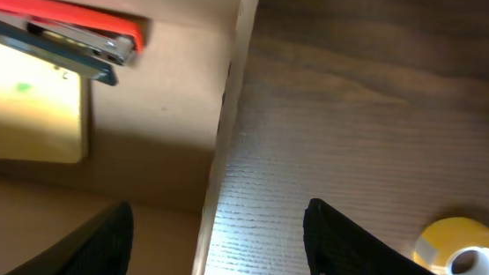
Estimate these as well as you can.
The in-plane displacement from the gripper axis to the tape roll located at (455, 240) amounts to 0.154 metres right and 0.076 metres down.
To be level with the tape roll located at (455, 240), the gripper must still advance 0.061 metres.
